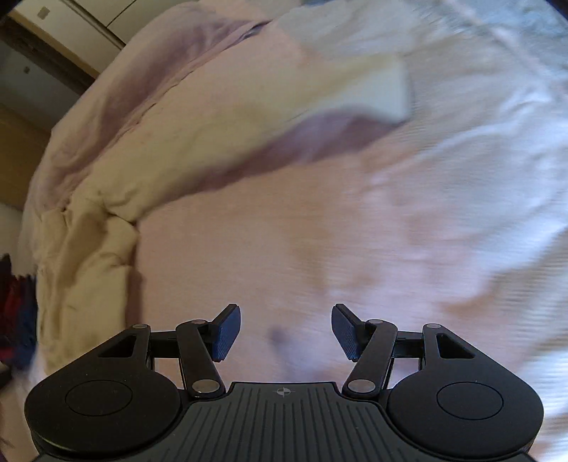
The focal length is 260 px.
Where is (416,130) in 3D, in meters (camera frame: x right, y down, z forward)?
(0.118, -0.104, 0.200)

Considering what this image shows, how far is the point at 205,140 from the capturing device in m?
0.32

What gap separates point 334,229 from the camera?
214 millimetres

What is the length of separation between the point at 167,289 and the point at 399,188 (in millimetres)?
254

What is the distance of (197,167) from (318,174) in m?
0.16

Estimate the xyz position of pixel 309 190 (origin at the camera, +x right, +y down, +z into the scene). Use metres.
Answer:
(0.022, -0.050, 0.234)

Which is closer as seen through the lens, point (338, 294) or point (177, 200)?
point (338, 294)

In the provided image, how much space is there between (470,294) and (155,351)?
19.4 cm

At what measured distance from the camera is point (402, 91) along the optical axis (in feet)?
0.72

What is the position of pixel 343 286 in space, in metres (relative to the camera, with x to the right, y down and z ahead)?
(0.044, 0.030, 0.197)

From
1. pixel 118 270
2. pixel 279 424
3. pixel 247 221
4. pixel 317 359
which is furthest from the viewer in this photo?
pixel 118 270

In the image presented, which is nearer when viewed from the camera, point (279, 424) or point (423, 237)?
point (279, 424)

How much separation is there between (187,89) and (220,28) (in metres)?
0.15

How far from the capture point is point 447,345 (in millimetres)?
74

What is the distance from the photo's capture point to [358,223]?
20.6 centimetres

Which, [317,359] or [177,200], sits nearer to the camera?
[317,359]

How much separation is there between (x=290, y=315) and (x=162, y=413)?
16.6 cm

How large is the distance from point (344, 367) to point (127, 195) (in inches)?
15.26

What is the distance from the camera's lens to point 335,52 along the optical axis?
281mm

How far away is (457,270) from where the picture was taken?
16.2 centimetres

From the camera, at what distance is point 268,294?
0.22m

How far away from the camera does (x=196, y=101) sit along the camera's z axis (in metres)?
0.36

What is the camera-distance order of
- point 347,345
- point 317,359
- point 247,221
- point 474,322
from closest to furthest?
point 347,345, point 474,322, point 317,359, point 247,221
